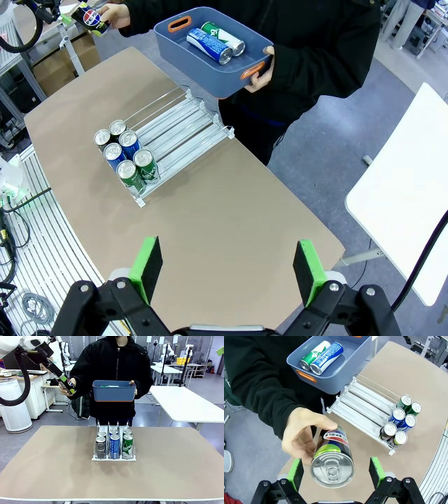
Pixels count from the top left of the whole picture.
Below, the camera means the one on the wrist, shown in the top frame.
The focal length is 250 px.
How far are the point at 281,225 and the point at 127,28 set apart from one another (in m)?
0.774

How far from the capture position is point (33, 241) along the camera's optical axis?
2.465 feet

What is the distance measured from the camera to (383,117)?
2.106 metres

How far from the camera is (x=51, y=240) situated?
764mm

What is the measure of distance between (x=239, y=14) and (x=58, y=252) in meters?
1.002

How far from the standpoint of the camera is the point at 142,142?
0.792m

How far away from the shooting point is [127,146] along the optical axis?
2.068 feet

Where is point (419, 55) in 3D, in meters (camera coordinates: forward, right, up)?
(2.732, 3.074, 1.886)

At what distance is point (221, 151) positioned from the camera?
31.57 inches

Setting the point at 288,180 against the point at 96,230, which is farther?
the point at 288,180

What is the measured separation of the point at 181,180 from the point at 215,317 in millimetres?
407

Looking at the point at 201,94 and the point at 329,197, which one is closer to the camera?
the point at 329,197

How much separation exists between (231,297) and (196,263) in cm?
13.5

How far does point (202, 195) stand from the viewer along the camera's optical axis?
0.737m

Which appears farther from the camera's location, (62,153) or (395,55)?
(395,55)

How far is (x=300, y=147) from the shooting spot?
1889 millimetres

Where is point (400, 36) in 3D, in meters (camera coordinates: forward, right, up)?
(2.479, 2.481, 1.932)
